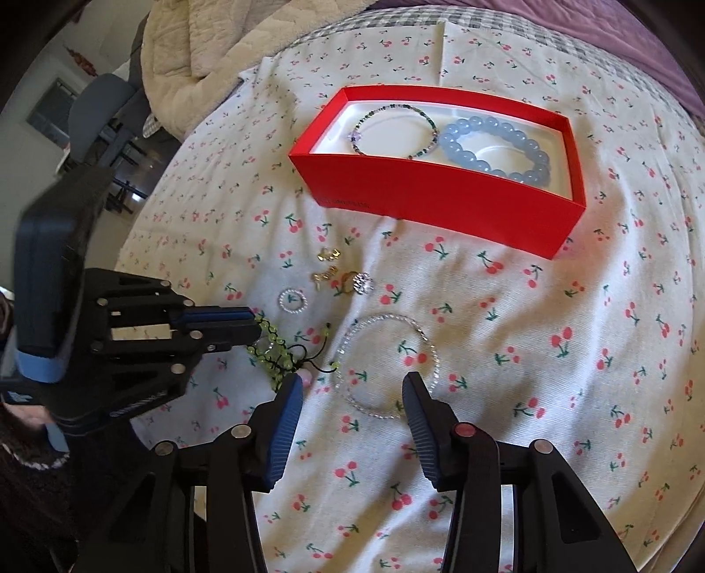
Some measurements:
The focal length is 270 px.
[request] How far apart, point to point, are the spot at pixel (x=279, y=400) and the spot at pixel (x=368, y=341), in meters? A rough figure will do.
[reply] 0.08 meters or so.
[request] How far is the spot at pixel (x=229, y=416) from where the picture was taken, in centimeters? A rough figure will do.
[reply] About 18 centimeters.
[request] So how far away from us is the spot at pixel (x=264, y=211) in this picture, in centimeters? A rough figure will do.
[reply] Roughly 22 centimeters from the viewpoint.
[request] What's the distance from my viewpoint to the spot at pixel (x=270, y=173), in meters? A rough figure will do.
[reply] Depth: 0.23 meters.
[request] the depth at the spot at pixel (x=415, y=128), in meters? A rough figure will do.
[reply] Close to 0.16 meters.
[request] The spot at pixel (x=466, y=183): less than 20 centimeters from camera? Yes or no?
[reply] Yes.
